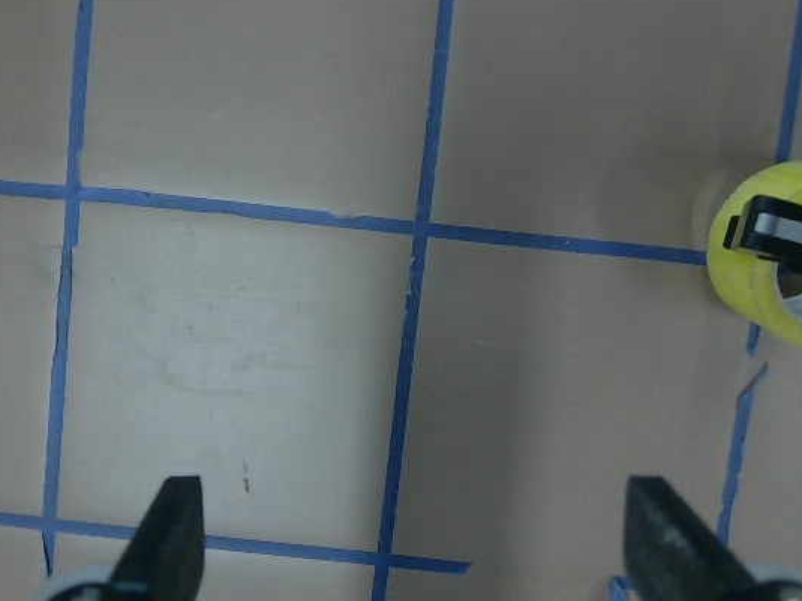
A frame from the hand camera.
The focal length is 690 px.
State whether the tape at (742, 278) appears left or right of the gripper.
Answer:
right
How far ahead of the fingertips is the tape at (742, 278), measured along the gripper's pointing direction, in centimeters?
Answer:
26.8 centimeters along the approach axis.
